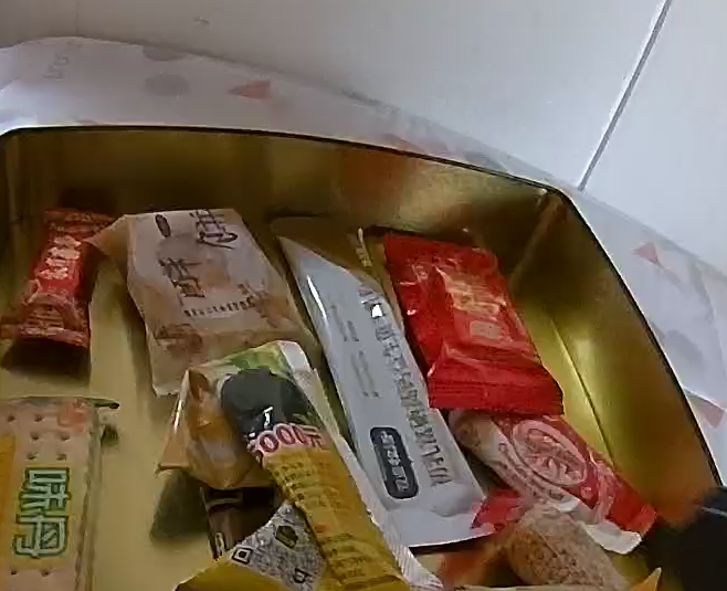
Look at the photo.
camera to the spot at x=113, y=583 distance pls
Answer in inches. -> It's 7.4 in away.
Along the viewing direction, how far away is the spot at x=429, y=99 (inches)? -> Depth: 18.8 in.
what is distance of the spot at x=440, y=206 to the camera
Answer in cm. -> Roughly 34.9 cm.
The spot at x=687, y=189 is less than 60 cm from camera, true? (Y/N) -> Y
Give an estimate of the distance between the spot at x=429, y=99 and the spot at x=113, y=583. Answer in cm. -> Estimated: 39.3 cm.
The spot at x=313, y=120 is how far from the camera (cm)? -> 43.5 cm or so.
